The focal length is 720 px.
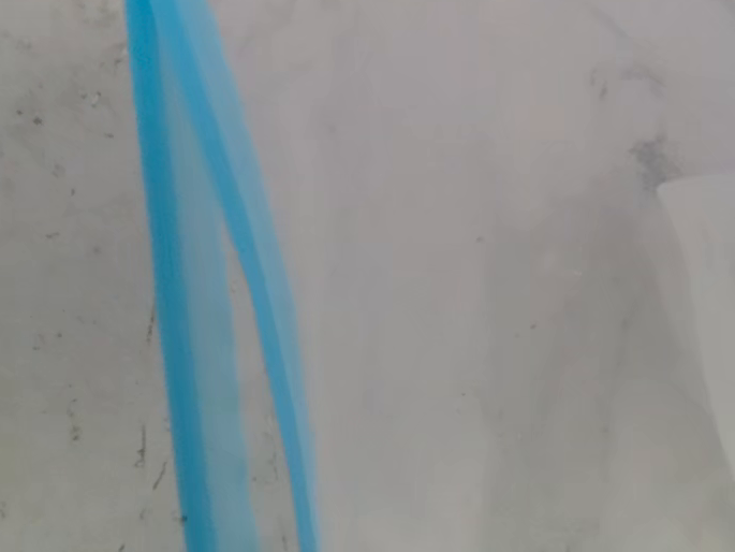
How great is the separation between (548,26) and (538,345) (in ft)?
0.29

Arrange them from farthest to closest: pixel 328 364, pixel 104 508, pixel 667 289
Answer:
pixel 667 289 → pixel 328 364 → pixel 104 508

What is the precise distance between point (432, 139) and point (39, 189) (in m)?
0.10

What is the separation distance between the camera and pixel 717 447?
0.637ft

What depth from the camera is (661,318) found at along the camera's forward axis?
0.20m

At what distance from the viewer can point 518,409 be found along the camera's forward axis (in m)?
0.18

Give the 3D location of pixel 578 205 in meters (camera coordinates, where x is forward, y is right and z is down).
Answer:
(0.203, 0.056, -0.017)

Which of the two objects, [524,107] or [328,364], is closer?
[328,364]

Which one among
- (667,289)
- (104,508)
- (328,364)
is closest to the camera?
(104,508)

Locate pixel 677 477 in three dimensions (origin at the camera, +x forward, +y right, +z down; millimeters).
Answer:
(190, 78, 49)

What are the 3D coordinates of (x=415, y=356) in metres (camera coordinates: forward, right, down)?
(0.181, 0.011, 0.019)

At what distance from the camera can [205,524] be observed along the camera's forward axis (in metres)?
0.16

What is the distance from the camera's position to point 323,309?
179 mm

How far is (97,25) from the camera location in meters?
0.18

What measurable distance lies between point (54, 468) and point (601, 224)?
15.1 centimetres

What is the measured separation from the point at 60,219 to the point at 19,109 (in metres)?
0.03

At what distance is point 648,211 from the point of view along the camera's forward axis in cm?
20.7

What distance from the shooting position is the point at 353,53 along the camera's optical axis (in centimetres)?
19.8

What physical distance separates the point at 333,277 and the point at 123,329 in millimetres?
52

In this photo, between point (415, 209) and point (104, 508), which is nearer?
point (104, 508)

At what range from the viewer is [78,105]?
177 mm
